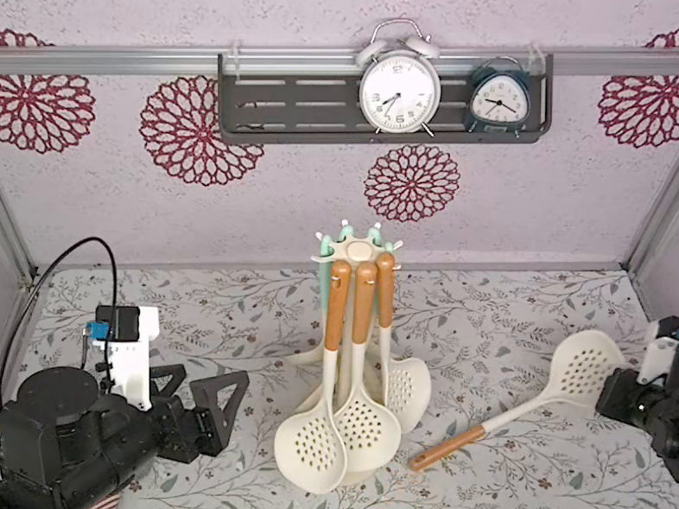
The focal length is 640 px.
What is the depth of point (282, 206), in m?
1.176
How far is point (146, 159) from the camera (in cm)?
109.2
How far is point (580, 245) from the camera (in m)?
1.260
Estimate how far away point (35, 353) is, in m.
1.114
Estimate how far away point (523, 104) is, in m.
0.909
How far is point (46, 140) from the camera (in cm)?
106.7
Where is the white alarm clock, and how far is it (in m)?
(401, 86), 0.889 m
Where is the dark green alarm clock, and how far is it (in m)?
(501, 100), 0.913 m
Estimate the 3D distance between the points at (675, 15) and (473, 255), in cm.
50.6
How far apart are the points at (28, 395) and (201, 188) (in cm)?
74.3
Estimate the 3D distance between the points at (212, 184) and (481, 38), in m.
0.494
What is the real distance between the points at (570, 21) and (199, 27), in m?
0.533
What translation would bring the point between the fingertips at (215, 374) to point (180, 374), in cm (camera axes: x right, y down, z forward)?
-3.9, 0.1, 2.0
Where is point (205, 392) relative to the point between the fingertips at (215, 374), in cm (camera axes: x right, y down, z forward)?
0.4, 0.9, -9.8
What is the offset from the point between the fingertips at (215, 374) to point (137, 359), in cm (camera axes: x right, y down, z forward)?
-5.5, -2.0, -9.3
